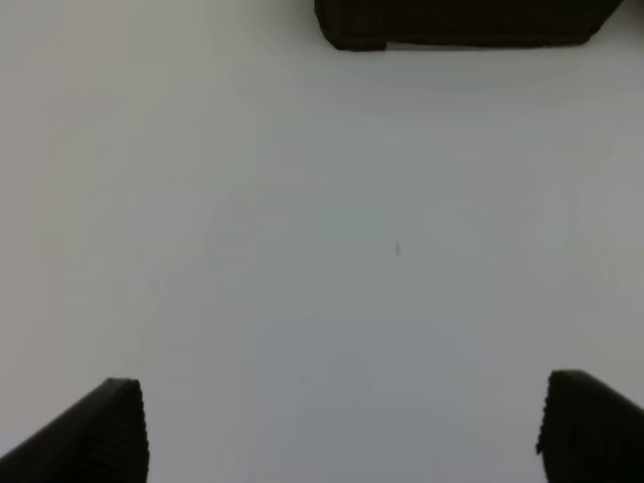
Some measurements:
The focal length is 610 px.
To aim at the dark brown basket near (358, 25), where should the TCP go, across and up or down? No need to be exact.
2 centimeters to the right, then 4 centimeters up

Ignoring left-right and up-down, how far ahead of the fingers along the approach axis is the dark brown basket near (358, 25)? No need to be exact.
42 centimeters

